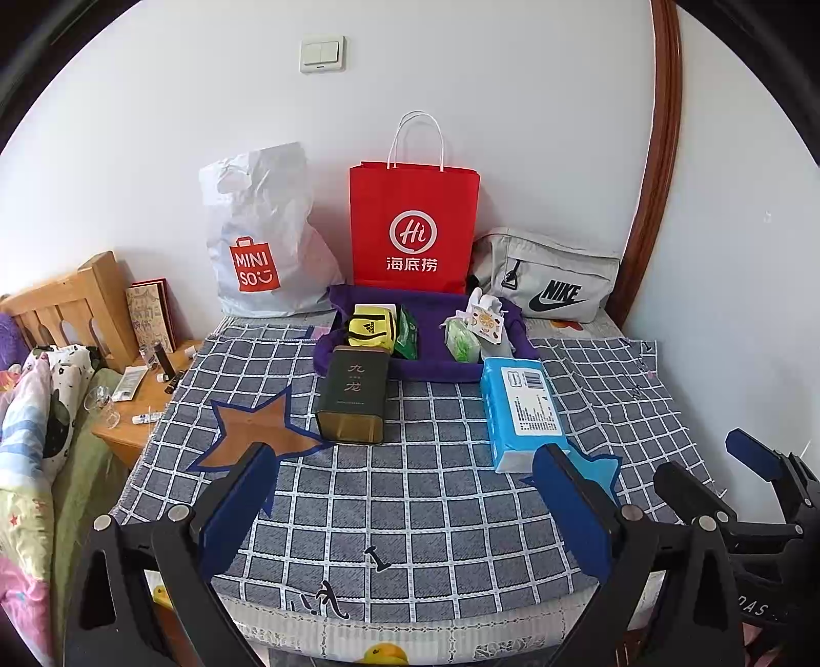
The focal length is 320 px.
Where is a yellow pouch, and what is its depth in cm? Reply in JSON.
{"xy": [370, 325], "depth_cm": 50.0}
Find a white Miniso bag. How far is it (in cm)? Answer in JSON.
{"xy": [262, 240], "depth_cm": 44.5}
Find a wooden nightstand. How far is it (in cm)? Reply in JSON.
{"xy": [139, 406], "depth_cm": 57.7}
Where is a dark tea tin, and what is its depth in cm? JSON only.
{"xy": [354, 395], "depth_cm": 36.7}
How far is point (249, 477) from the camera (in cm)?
8.8
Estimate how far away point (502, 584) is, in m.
0.254
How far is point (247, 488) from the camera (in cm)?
8.5
